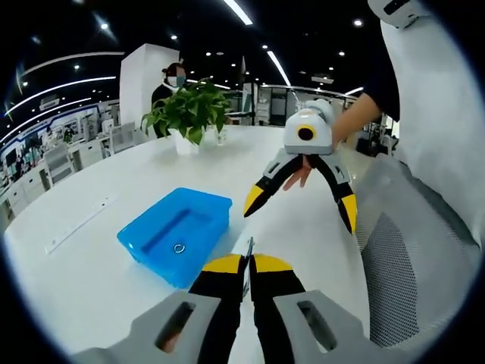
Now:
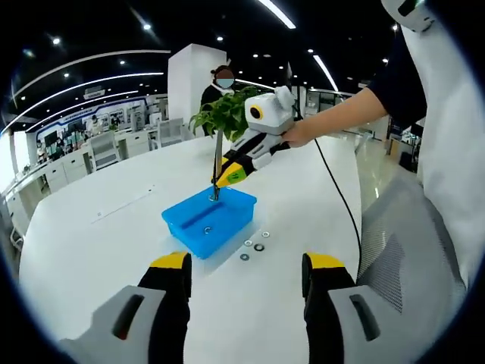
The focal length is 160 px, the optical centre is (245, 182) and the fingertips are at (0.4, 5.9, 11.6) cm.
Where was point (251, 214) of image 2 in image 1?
[227, 219]
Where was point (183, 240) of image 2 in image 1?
[150, 267]
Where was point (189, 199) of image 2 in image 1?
[148, 210]
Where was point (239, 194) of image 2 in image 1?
[208, 196]
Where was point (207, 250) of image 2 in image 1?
[184, 275]
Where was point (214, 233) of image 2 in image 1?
[188, 251]
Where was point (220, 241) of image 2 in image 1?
[199, 260]
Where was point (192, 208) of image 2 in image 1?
[154, 223]
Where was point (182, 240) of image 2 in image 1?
[149, 266]
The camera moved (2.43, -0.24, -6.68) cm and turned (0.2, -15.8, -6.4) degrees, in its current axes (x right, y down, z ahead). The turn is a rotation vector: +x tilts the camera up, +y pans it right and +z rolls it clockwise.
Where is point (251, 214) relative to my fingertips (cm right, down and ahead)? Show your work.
Match in image 1: (227, 219)
Lens distortion: small
Without the rotation = (227, 219) rotated by (-0.2, 15.8, 6.4) degrees = (267, 220)
Parallax in x = 267 − 251 = 16 px
Pixels from centre = 267 − 245 = 22 px
Depth = (focal length × move right − pixels from centre × move ahead) ÷ parallax = (160 × 2.43 − 22 × (-6.68)) ÷ 16 = (388.8 − (-146.96)) ÷ 16 = 535.76 ÷ 16 = 33.5 cm
Right of the camera ≈ 1.3 cm
Down from the camera ≈ 6.9 cm
Offset = (right, down, depth) − fingertips = (1.3, 6.9, 33.5) − (0.4, 5.9, 11.6) = (0.9, 1.0, 21.9) cm
Would closing now pinch that exact spot? no
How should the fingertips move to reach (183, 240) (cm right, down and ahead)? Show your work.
Match in image 1: (150, 267)
Lens distortion: too large to triangulate
Depth ≈ 25.9 cm
Right of the camera ≈ -11.3 cm
Down from the camera ≈ 10.4 cm
Offset = (right, down, depth) − fingertips = (-11.3, 10.4, 25.9) − (0.4, 5.9, 11.6) = (-11.7, 4.5, 14.3) cm
Would closing now pinch that exact spot? no
